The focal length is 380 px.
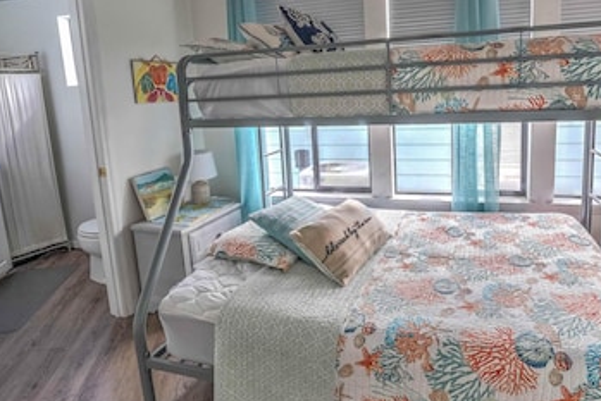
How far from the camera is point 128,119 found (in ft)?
9.14

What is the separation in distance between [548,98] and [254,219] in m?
1.52

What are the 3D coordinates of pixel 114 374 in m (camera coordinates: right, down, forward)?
(-0.96, 0.90, 2.43)

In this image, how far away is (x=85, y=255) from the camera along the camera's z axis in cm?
405

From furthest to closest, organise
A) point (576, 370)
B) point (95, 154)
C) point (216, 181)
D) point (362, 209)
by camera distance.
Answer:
point (216, 181) > point (95, 154) > point (362, 209) > point (576, 370)

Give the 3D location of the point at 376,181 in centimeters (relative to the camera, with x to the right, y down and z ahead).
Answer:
(62, -17, 288)

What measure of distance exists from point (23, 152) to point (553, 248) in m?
4.29

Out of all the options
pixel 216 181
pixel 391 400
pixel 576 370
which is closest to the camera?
pixel 576 370

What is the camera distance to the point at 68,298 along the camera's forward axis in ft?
10.7

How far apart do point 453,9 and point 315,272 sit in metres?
1.94

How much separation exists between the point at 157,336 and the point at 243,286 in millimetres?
1234

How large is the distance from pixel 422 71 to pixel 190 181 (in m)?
2.18

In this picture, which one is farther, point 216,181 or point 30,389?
point 216,181

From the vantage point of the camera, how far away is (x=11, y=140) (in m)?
3.73

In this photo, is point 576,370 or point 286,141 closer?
point 576,370

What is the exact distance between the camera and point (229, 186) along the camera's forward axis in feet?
11.1

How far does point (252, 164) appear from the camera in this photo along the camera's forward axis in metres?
3.06

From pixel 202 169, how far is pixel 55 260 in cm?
193

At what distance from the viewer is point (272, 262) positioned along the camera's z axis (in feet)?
6.27

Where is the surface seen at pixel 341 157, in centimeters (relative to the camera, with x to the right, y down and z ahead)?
(39, -39, 319)

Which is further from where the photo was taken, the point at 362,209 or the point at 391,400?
the point at 362,209

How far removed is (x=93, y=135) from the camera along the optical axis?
2.67 meters

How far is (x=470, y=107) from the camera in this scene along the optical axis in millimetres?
1355
